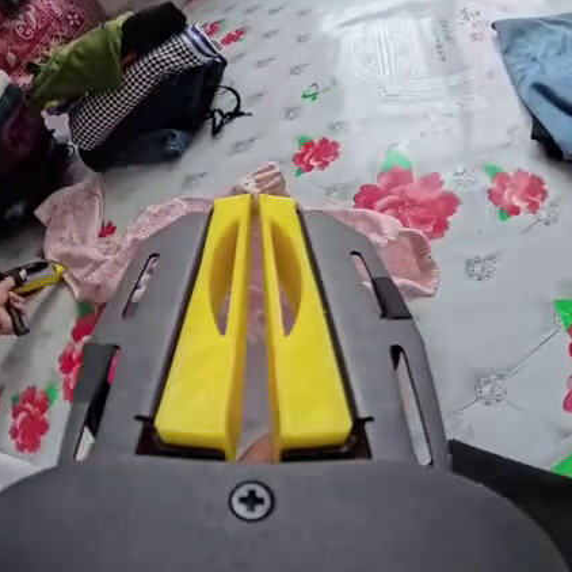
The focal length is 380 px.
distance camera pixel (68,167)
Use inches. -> I'd say 43.1in.
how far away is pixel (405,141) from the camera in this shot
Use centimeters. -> Its depth is about 64.7cm.
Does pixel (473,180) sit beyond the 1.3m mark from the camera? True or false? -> False.
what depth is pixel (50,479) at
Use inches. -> I'd estimate 2.0in.
